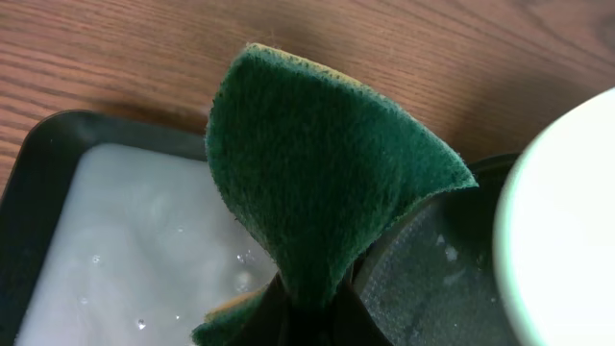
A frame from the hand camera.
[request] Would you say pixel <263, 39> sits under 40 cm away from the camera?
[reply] yes
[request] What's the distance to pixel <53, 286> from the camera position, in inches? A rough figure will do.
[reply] Maybe 7 in.
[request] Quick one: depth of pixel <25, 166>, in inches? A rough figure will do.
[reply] Depth: 6 in.
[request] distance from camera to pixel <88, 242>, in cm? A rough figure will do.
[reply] Looks like 19 cm.
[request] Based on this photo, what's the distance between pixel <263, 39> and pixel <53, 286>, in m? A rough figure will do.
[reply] approx 0.22 m
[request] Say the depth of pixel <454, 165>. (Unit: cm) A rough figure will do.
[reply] Close to 8 cm.
